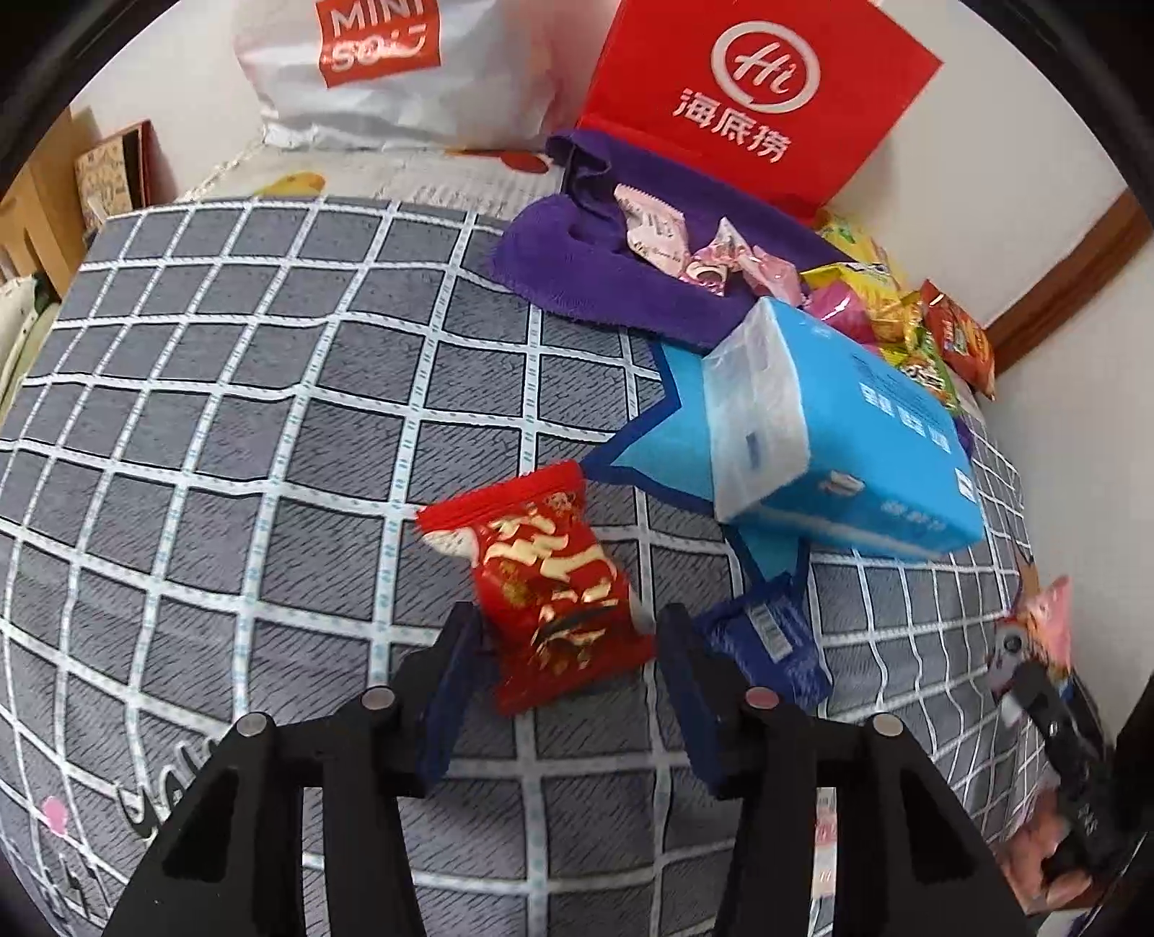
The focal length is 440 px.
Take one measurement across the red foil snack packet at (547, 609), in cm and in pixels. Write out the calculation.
Actual size ≈ 6.6 cm
Edge pixels: (494, 485), (581, 686)
Size in pixels = √((581 − 494)² + (686 − 485)²) = 219 px
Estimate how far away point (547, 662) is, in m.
0.115
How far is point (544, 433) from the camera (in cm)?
16.1
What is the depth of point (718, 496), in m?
0.170
